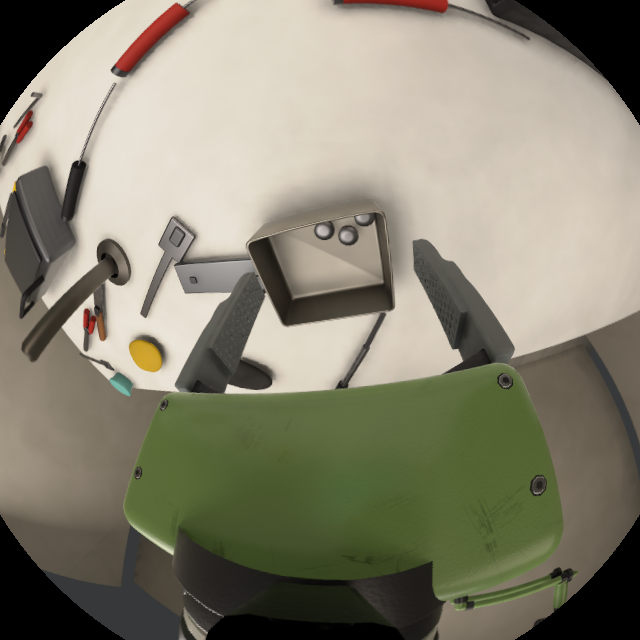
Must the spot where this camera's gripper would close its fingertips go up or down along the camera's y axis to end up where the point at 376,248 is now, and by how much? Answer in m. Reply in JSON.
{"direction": "up", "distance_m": 0.055}

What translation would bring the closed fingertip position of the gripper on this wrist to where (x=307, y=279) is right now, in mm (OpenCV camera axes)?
(-25, -21, 156)

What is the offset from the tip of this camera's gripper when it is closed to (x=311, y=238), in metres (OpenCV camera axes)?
(-0.019, -0.065, 0.117)

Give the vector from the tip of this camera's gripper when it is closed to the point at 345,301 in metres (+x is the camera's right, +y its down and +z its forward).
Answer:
(0.024, 0.009, 0.145)

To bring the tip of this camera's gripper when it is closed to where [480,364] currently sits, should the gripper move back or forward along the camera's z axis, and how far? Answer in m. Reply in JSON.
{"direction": "back", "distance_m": 0.085}

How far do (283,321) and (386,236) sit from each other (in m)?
0.159

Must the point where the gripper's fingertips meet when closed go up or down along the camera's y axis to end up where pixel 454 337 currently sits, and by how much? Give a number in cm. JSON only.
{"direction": "down", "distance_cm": 4.0}

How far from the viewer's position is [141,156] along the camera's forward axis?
178 mm

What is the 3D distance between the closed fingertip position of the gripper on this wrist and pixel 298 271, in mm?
157

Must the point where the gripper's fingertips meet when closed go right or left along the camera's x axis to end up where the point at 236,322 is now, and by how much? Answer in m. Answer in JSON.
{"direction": "left", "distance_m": 0.054}

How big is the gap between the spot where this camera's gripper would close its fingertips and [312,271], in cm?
15.2

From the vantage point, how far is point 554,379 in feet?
4.054

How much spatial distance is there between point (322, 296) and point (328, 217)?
0.432 feet

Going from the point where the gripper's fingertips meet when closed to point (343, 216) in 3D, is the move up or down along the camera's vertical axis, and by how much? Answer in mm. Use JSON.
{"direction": "up", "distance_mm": 60}

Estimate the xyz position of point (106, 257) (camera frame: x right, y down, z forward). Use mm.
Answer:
(-387, -113, 267)

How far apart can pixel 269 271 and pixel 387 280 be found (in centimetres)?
14.1

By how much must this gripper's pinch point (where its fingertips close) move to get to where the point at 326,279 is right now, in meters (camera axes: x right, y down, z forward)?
(0.000, -0.021, 0.155)

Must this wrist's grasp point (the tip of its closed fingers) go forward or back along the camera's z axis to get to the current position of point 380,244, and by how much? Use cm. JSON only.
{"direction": "forward", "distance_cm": 11.2}

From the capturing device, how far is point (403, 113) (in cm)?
15.4

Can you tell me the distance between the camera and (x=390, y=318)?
33.8 cm
